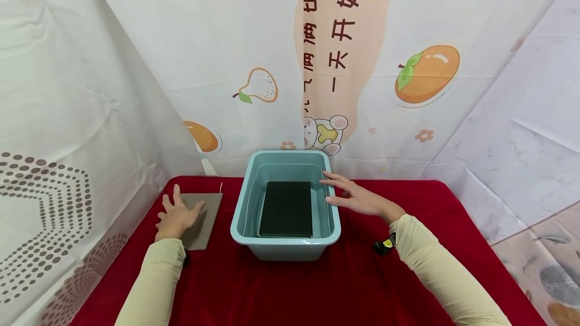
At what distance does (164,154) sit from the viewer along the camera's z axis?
0.701 m

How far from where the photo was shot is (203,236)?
0.589 m

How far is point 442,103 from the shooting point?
21.31 inches

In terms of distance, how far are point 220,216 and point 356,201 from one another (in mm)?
418

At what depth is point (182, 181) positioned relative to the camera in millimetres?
749

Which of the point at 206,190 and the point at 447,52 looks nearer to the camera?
the point at 447,52

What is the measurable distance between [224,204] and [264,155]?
0.726 ft

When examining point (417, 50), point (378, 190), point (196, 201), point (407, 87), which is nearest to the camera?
point (417, 50)

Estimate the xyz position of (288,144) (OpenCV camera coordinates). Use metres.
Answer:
(-0.015, -0.065, 0.644)

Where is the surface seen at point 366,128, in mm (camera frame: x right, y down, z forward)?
(211, -113, 604)

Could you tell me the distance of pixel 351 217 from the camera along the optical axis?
0.628 m

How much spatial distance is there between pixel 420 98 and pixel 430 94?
24 millimetres

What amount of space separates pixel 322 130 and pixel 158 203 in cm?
58.2

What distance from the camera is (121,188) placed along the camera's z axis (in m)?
0.502

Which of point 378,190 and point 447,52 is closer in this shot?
point 447,52

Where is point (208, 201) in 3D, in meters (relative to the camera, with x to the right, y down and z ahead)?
(-0.272, 0.136, 0.675)

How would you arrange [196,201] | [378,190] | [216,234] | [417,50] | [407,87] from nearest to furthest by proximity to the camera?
1. [417,50]
2. [407,87]
3. [216,234]
4. [196,201]
5. [378,190]

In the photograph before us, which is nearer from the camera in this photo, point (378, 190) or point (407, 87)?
point (407, 87)

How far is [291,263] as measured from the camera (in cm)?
52.9

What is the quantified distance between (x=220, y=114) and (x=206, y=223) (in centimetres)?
35.7

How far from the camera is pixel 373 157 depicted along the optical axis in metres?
0.686

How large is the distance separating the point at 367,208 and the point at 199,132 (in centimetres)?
51.0

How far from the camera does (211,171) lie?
761 mm
